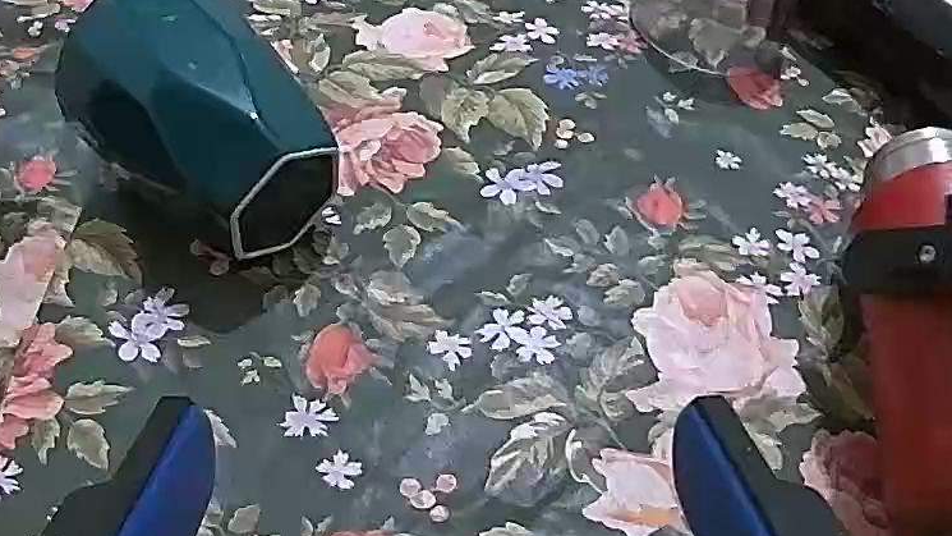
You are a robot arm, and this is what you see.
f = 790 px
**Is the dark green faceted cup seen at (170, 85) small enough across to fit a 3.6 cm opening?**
no

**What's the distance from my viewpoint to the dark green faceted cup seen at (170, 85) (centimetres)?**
22.0

